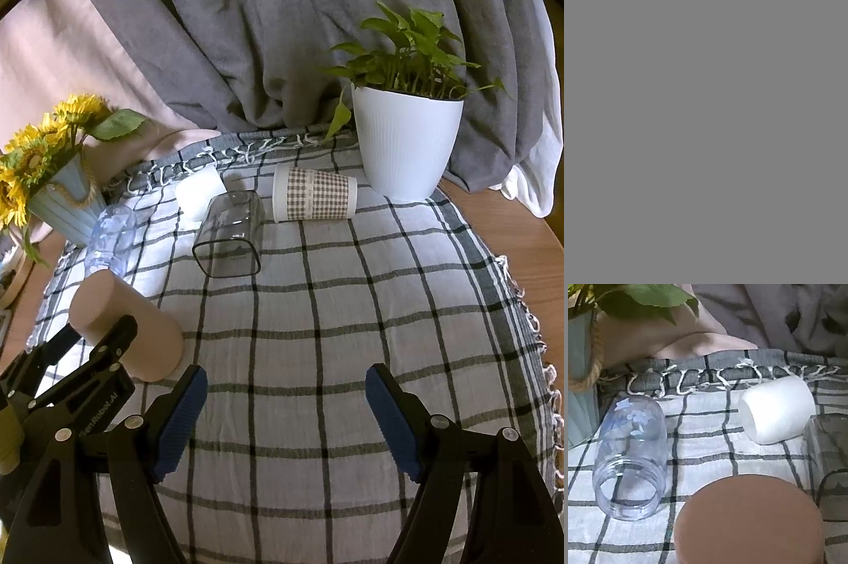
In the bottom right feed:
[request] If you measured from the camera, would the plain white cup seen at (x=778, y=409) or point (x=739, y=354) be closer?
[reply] the plain white cup seen at (x=778, y=409)
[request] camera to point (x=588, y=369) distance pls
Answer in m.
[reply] 0.339m
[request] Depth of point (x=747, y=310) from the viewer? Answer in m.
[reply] 0.469m
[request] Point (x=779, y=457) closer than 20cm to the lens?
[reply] no
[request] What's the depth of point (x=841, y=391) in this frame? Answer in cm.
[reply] 41.7cm
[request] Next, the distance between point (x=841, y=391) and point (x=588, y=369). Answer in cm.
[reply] 35.1cm
